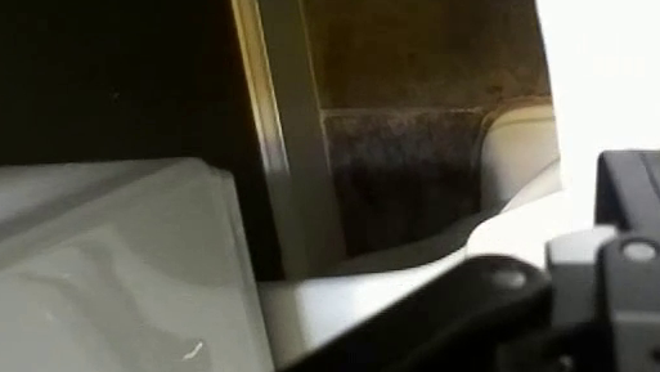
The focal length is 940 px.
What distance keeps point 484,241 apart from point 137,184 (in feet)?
0.54

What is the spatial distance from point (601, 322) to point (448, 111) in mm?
754

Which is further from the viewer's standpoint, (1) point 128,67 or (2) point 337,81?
(2) point 337,81

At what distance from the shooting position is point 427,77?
85.5 cm

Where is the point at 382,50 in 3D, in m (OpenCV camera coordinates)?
(0.049, -0.125, 0.869)

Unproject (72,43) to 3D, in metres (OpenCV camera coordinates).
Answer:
(-0.176, -0.101, 0.684)

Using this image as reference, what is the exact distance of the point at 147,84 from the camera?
29.65 inches

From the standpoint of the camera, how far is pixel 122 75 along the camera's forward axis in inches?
28.71

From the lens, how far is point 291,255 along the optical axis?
0.92m

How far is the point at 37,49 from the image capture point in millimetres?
657

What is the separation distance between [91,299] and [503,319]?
0.36m

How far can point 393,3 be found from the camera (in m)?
0.85

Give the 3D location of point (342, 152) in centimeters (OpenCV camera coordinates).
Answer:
(1.4, -3.3, 92.7)

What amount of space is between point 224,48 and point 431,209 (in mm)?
243

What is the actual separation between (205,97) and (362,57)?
0.504 ft

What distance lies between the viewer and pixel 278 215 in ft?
2.97

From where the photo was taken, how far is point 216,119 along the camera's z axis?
2.743ft

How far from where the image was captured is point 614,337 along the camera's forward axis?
0.10 m

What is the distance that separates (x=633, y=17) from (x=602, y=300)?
66mm
